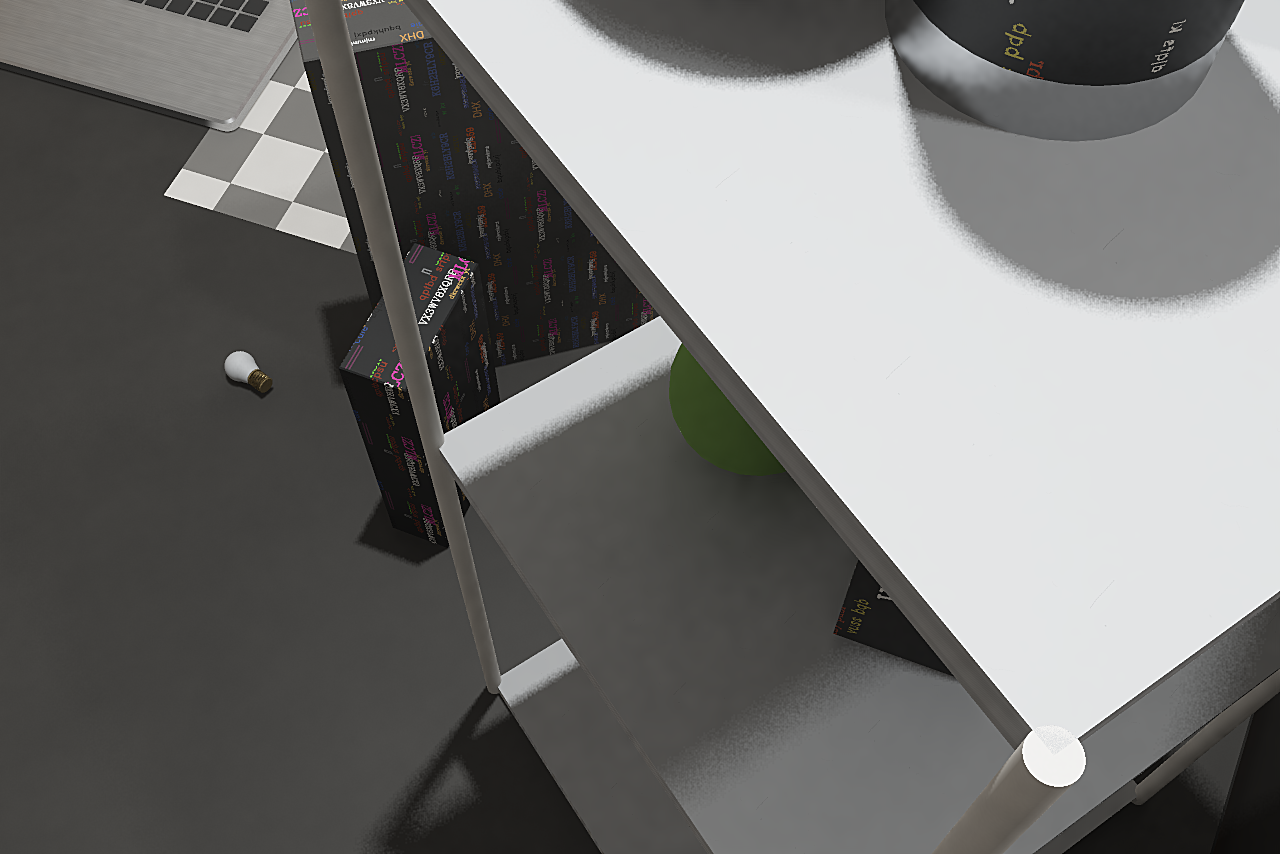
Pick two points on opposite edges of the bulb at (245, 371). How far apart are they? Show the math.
True span: about 3.5 cm
Edge pixels: (229, 355), (265, 391)
Apparent span = sqrt((265 - 229)^2 + (391 - 355)^2) = 51 px
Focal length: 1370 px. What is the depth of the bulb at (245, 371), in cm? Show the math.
Distance from the camera = focal length * true span / apparent span = 1370 * 3.5 / 51 = 94.0 cm
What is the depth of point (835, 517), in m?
0.232
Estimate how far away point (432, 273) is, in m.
0.737
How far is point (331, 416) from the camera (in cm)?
91.1
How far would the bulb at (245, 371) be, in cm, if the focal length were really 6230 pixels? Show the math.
Distance from the camera = focal length * true span / apparent span = 6230 * 3.5 / 51 = 427.5 cm
